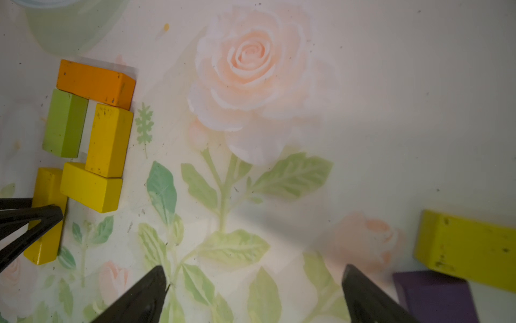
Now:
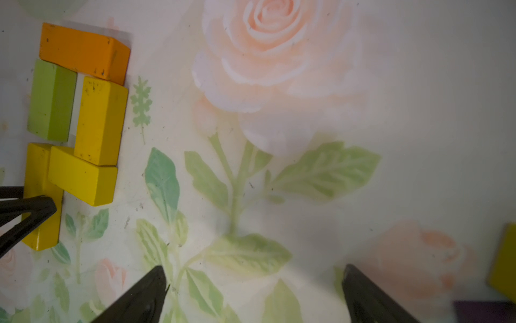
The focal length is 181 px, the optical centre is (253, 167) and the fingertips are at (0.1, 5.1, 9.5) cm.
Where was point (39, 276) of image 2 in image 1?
[44, 283]
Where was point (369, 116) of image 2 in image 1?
[323, 132]
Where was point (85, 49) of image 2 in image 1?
[98, 81]
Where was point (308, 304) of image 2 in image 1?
[284, 287]
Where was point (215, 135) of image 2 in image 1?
[206, 150]
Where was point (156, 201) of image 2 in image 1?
[156, 207]
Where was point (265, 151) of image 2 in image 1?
[246, 161]
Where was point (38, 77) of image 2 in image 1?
[55, 104]
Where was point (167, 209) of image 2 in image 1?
[166, 213]
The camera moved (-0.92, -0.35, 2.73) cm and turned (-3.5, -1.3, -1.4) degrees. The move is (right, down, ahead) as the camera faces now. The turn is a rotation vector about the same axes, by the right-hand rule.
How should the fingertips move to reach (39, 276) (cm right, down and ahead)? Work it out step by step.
Match in image 1: (44, 283)
Lens distortion: small
Without the rotation = (44, 283) rotated by (3.5, 1.3, 1.4) degrees = (58, 261)
Shift in x = 58 − 39 = 19 px
Pixels from centre = 58 − 253 = -195 px
Depth = (focal length × move right − pixels from centre × move ahead) ÷ shift = (181 × (-0.92) − (-195) × 2.73) ÷ 19 = (-166.52 − (-532.35)) ÷ 19 = 365.83 ÷ 19 = 19.3 cm
Right of the camera ≈ -22.9 cm
Down from the camera ≈ 10.8 cm
From the fingertips = (right, down, depth) − fingertips = (-22.9, 10.8, 19.3) − (0.1, 5.1, 9.5) = (-23.0, 5.7, 9.8) cm
If I closed now, would that point be between the fingertips? no
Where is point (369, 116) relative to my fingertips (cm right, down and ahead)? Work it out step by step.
Match in image 1: (323, 132)
Lens distortion: small
Without the rotation = (323, 132) rotated by (3.5, 1.3, 1.4) degrees = (330, 122)
Shift in x = 330 − 369 = -39 px
Pixels from centre = 330 − 253 = 77 px
Depth = (focal length × move right − pixels from centre × move ahead) ÷ shift = (181 × (-0.92) − 77 × 2.73) ÷ (-39) = (-166.52 − 210.21) ÷ (-39) = -376.73 ÷ (-39) = 9.7 cm
Right of the camera = (x − centre x) × depth ÷ focal length = (369 − 253) × 9.7 ÷ 181 = 6.2 cm
Down from the camera = (y − centre y) × depth ÷ focal length = (116 − 167) × 9.7 ÷ 181 = -2.7 cm
From the fingertips = (right, down, depth) − fingertips = (6.2, -2.7, 9.7) − (0.1, 5.1, 9.5) = (6.1, -7.8, 0.2) cm
If I closed now, would that point be between the fingertips? no
